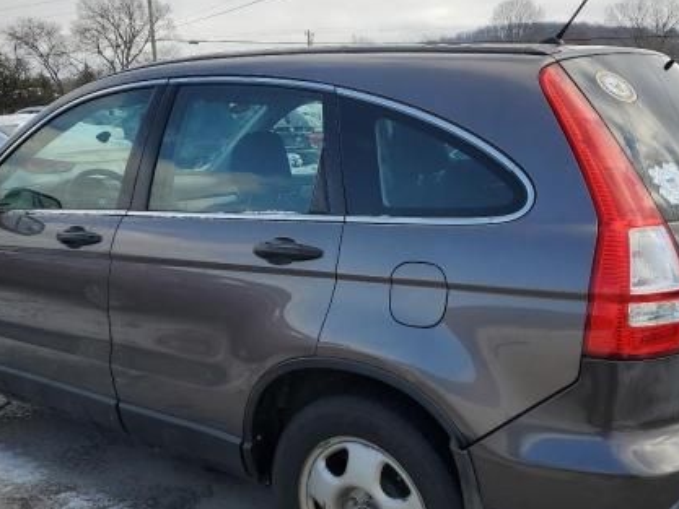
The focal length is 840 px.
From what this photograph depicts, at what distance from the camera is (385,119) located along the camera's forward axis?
8.14 ft

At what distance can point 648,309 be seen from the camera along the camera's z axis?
1996mm

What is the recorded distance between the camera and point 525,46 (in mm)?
2520

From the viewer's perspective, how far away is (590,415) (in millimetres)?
2037

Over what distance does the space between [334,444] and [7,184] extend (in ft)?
6.99

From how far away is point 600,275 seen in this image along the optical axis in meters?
2.01

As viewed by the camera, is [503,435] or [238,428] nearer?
[503,435]

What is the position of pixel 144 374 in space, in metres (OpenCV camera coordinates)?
(-0.72, 0.44, 3.08)

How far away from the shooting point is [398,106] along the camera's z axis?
245cm

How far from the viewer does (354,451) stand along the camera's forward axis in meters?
2.48

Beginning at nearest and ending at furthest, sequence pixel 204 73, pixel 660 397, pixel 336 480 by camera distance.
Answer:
pixel 660 397
pixel 336 480
pixel 204 73

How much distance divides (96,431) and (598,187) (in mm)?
3171

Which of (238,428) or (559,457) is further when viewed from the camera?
(238,428)

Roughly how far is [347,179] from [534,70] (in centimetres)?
62

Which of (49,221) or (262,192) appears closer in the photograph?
(262,192)

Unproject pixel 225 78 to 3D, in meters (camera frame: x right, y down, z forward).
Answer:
(-0.40, -0.62, 2.99)

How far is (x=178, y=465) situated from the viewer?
154 inches

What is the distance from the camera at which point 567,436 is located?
6.78 feet

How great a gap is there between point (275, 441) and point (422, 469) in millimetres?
707

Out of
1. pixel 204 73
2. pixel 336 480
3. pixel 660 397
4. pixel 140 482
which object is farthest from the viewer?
pixel 140 482

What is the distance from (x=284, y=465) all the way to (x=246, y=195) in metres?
0.90

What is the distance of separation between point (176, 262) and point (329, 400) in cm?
77

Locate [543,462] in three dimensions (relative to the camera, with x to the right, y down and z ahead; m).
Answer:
(0.51, 0.53, 2.09)
